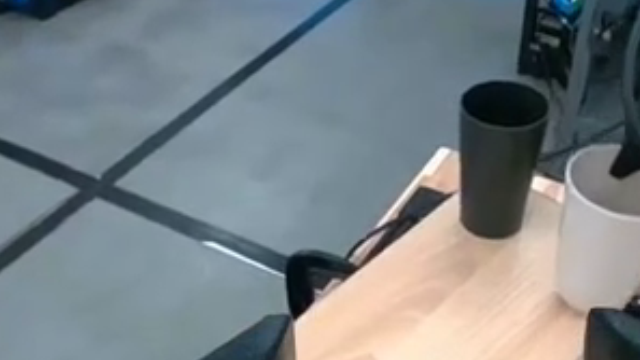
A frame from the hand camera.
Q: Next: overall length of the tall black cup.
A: 0.14 meters.
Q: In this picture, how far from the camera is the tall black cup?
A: 0.59 meters.
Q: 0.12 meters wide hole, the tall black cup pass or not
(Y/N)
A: Y.
